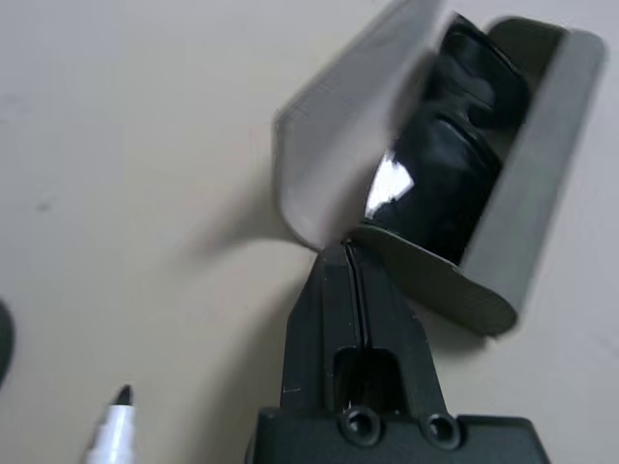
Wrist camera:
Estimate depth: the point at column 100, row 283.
Roughly 0.14 meters.
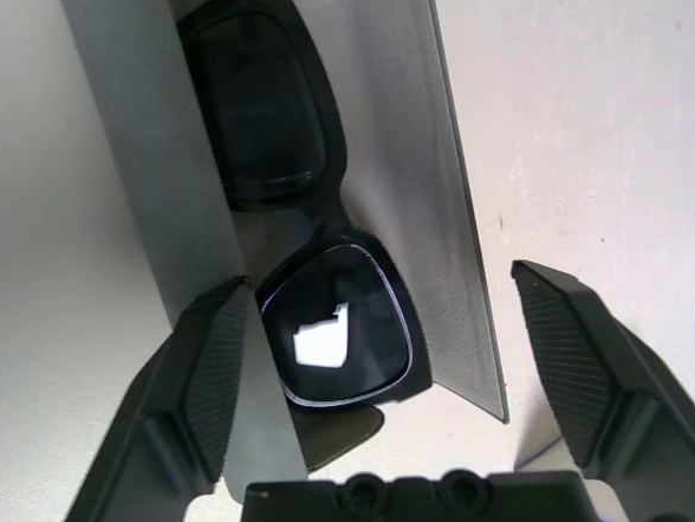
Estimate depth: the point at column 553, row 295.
Roughly 0.10 meters.
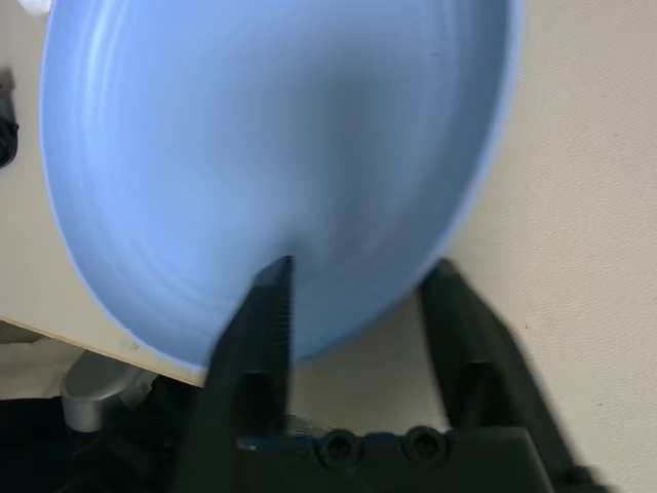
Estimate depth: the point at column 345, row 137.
Roughly 0.15 meters.
